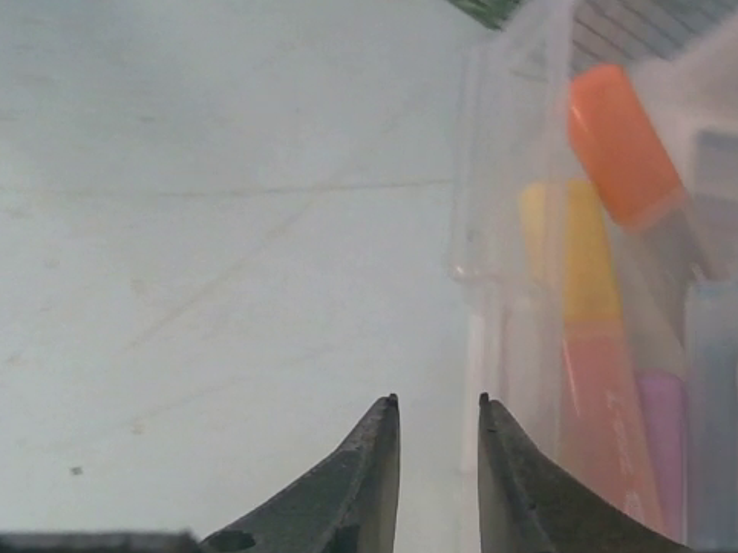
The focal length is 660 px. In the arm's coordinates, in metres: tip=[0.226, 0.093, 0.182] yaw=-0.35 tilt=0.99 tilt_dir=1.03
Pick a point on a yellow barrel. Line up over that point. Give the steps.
Yellow barrel: pixel (587, 258)
Where the gripper would land: (337, 392)
Error right in the picture: about 0.055 m
Error up in the picture: about 0.044 m
Picture right, in the arm's axes = (cos(yaw), sin(yaw)) = (cos(-0.35), sin(-0.35)) = (0.939, -0.343)
Picture up, in the arm's axes = (-sin(yaw), cos(yaw)) = (0.343, 0.939)
Move = error right * picture right + error up * picture up = 0.055 * (0.939, -0.343) + 0.044 * (0.343, 0.939) = (0.067, 0.022) m
Target = tip + move = (0.226, 0.093) + (0.067, 0.022) = (0.293, 0.115) m
Length of the move = sqrt(0.067^2 + 0.022^2) = 0.071 m
Lined up before the move (within 0.02 m)? 0.071 >= 0.02, so no
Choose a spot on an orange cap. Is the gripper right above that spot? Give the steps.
Orange cap: pixel (617, 143)
Where the gripper would land: (337, 392)
Error right in the picture: about 0.067 m
Error up in the picture: about 0.080 m
Picture right, in the arm's axes = (cos(yaw), sin(yaw)) = (cos(-0.35), sin(-0.35)) = (0.939, -0.343)
Picture up, in the arm's axes = (-sin(yaw), cos(yaw)) = (0.343, 0.939)
Move = error right * picture right + error up * picture up = 0.067 * (0.939, -0.343) + 0.080 * (0.343, 0.939) = (0.090, 0.052) m
Target = tip + move = (0.226, 0.093) + (0.090, 0.052) = (0.316, 0.145) m
Length of the move = sqrt(0.090^2 + 0.052^2) = 0.104 m
Lined up (within 0.02 m)? 0.104 >= 0.02, so no
